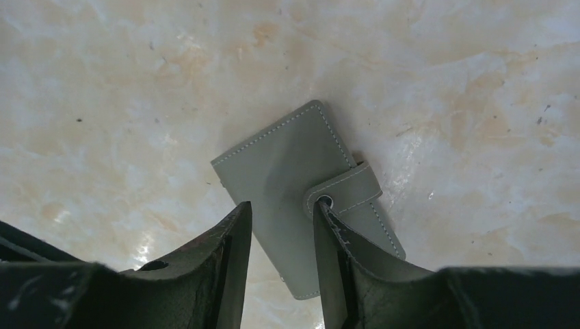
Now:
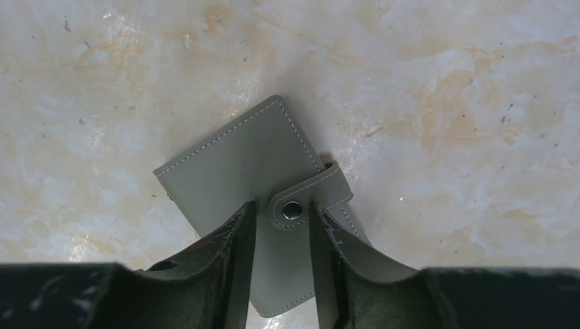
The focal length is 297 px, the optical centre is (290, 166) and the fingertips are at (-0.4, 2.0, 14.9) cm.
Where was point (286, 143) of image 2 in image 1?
[322, 143]
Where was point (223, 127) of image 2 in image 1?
[268, 127]
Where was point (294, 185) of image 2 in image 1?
[327, 180]
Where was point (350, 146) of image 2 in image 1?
[380, 144]
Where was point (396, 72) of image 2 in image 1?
[425, 76]
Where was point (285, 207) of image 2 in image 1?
[318, 200]
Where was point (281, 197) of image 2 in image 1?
[314, 191]
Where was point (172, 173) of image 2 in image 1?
[225, 163]
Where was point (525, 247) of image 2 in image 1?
[570, 254]
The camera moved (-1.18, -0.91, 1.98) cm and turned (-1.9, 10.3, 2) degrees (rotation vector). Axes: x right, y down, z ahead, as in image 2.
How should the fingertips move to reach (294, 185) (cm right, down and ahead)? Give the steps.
In image 1: (327, 180)
Lens distortion: small
Corrected for the turn = (327, 180) rotated by (1.9, -10.3, -2) degrees = (274, 170)
Parallax in x = 274 - 294 = -20 px
Pixels from centre = 274 - 290 = -16 px
Depth = (focal length × move right - pixels from centre × move ahead) / parallax = (297 × (-1.18) - (-16) × 1.98) / (-20) = (-350.46 - (-31.68)) / (-20) = -318.78 / (-20) = 15.9 cm
Right of the camera = (x - centre x) × depth / focal length = (294 - 290) × 15.9 / 297 = 0.2 cm
Down from the camera = (y - centre y) × depth / focal length = (185 - 166) × 15.9 / 297 = 1.0 cm
Offset = (right, down, depth) - fingertips = (0.2, 1.0, 15.9) - (-0.4, 2.0, 14.9) = (0.6, -1.0, 1.0) cm
Between the fingers? maybe
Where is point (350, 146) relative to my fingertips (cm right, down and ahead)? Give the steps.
In image 1: (380, 144)
Lens distortion: small
Corrected for the turn = (380, 144) rotated by (1.9, -10.3, -2) degrees = (323, 133)
Parallax in x = 323 - 350 = -27 px
Pixels from centre = 323 - 290 = 33 px
Depth = (focal length × move right - pixels from centre × move ahead) / parallax = (297 × (-1.18) - 33 × 1.98) / (-27) = (-350.46 - 65.34) / (-27) = -415.8 / (-27) = 15.4 cm
Right of the camera = (x - centre x) × depth / focal length = (350 - 290) × 15.4 / 297 = 3.1 cm
Down from the camera = (y - centre y) × depth / focal length = (146 - 166) × 15.4 / 297 = -1.0 cm
Offset = (right, down, depth) - fingertips = (3.1, -1.0, 15.4) - (-0.4, 2.0, 14.9) = (3.5, -3.0, 0.5) cm
Between the fingers? no
